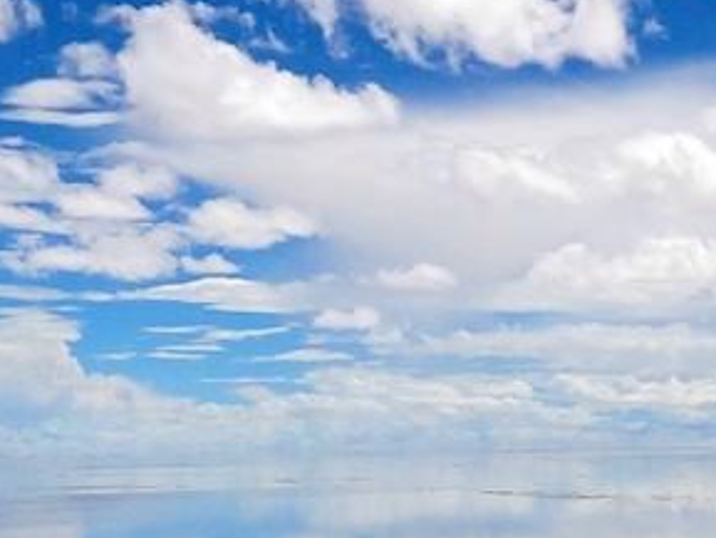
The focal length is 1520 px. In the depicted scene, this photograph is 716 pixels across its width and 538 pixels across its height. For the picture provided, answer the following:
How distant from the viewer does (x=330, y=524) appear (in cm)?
5468

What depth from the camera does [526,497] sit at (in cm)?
7962

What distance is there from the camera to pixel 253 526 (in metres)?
53.1

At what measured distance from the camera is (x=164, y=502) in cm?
7153

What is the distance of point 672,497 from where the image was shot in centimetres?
7908

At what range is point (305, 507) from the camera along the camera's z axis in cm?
6778

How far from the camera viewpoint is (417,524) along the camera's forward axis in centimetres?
5543

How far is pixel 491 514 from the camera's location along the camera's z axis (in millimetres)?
62588
